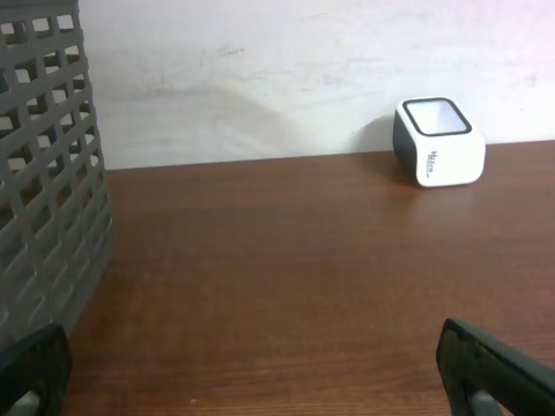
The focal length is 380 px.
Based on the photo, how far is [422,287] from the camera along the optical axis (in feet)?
1.163

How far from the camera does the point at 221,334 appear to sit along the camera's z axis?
314 mm

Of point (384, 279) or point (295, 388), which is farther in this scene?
point (384, 279)

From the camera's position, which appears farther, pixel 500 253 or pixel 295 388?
pixel 500 253

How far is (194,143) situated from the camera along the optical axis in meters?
0.622

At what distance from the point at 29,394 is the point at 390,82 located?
603mm

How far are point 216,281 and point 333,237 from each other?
142 mm

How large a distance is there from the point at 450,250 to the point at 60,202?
370 millimetres

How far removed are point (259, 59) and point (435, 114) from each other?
0.869 feet

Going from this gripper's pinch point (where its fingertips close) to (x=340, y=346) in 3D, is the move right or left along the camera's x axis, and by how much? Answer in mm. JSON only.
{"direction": "right", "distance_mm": 56}

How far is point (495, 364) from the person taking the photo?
2.97 inches

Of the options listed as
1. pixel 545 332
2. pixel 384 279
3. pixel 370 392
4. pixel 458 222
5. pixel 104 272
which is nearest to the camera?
pixel 370 392

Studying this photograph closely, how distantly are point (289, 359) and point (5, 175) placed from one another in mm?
232

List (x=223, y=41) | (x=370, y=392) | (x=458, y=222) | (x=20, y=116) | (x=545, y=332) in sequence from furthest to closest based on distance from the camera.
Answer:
(x=223, y=41) > (x=458, y=222) > (x=545, y=332) > (x=370, y=392) > (x=20, y=116)

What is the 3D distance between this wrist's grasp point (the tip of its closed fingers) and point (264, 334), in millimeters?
229

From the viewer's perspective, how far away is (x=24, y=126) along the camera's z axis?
0.230 meters

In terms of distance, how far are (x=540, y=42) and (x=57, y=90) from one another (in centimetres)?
64.0

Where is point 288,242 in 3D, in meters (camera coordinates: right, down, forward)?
(0.012, 0.039, 0.426)

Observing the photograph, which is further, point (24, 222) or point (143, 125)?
point (143, 125)

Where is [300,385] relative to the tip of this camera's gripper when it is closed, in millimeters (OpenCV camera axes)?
(22, 94, 176)

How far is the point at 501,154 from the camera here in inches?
23.73

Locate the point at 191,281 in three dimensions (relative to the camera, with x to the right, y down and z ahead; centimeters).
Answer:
(-8.7, 7.4, 37.3)

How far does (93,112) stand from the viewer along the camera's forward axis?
33.8 centimetres

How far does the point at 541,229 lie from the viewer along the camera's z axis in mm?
424

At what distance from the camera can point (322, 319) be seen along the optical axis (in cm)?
32.5

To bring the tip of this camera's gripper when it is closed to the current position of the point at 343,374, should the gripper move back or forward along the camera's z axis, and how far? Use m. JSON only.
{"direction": "forward", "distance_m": 0.182}

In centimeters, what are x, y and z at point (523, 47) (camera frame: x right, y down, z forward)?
(36.0, -23.5, 56.7)
